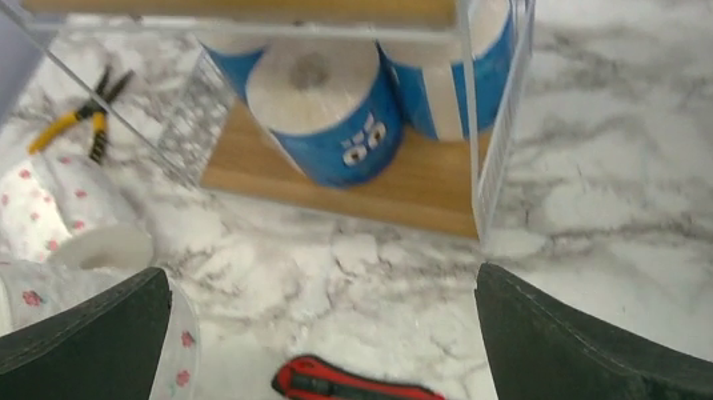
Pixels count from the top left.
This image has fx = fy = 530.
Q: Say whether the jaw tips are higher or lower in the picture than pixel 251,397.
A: In the picture, the jaw tips appear higher than pixel 251,397.
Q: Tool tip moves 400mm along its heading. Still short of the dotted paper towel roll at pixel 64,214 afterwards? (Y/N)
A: N.
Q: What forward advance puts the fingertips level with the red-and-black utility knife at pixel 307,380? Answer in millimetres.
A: The approach-axis offset between the TCP and the red-and-black utility knife at pixel 307,380 is 85mm.
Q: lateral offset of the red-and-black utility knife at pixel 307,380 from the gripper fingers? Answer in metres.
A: The off-center distance of the red-and-black utility knife at pixel 307,380 from the gripper centerline is 0.021m left.
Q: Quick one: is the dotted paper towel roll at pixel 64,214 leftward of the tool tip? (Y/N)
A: Y.
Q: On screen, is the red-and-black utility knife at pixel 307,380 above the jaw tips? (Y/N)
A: N.
